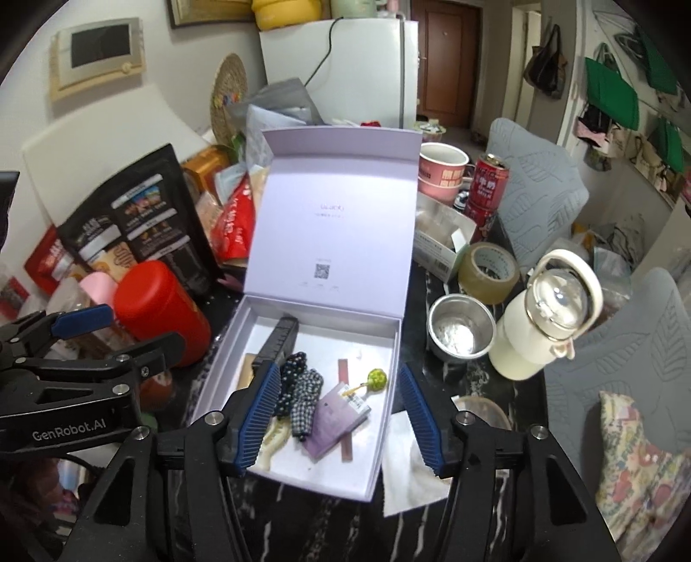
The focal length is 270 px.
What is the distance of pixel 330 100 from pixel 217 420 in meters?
0.946

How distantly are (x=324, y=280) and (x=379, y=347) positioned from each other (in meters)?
0.120

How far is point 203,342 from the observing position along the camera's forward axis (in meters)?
0.360

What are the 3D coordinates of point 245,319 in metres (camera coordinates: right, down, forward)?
(-0.137, 0.036, 0.370)

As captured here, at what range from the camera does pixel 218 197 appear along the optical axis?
1.579ft

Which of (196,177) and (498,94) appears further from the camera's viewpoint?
(498,94)

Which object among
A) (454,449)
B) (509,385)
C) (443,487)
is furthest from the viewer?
(509,385)

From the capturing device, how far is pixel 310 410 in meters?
0.281

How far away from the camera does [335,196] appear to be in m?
0.345

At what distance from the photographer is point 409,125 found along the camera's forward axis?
2.484 ft

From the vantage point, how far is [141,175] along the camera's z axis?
25.4cm

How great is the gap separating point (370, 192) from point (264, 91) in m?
0.311

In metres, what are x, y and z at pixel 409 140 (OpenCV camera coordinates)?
(0.091, -0.201, 0.297)

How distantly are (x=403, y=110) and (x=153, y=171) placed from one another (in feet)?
2.576

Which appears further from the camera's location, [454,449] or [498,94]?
[498,94]

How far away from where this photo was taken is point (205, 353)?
37.5 cm

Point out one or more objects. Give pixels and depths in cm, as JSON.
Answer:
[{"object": "purple packet", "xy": [333, 417], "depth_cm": 28.3}]

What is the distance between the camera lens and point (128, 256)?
0.978ft
